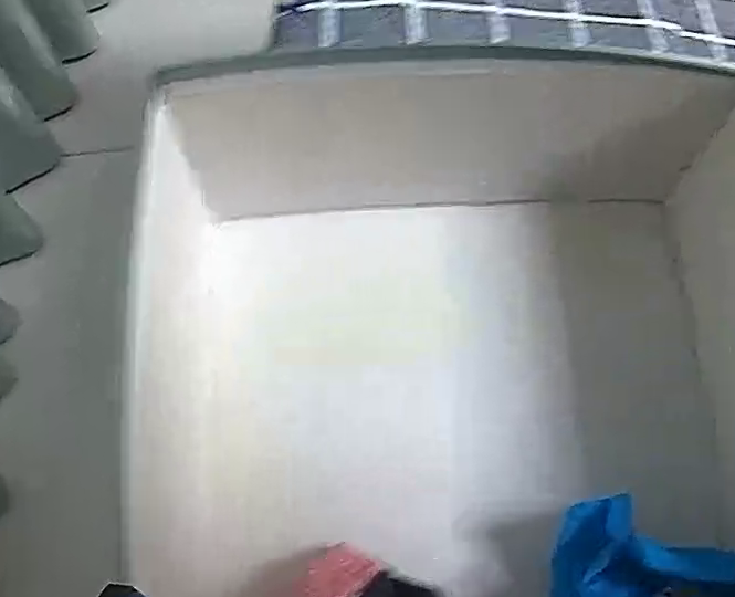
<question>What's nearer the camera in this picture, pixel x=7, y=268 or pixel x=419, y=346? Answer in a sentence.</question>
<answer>The nearer one is pixel x=419, y=346.</answer>
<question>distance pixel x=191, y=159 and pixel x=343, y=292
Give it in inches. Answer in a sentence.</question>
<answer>I get 3.1 in.</answer>
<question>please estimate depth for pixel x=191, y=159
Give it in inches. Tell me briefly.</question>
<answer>Close to 9.4 in.</answer>
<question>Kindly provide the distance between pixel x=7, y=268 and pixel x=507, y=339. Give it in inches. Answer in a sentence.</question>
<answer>That's roughly 33.8 in.</answer>
